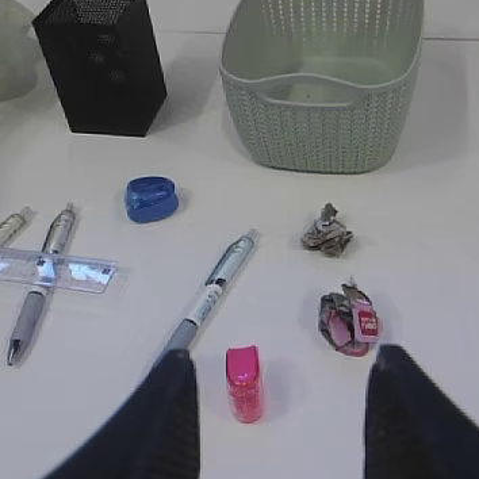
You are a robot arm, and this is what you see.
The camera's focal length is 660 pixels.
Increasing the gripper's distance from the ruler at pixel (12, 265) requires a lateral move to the right.
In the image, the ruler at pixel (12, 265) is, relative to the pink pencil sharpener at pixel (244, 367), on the left.
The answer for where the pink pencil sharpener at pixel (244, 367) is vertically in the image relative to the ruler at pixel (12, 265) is down.
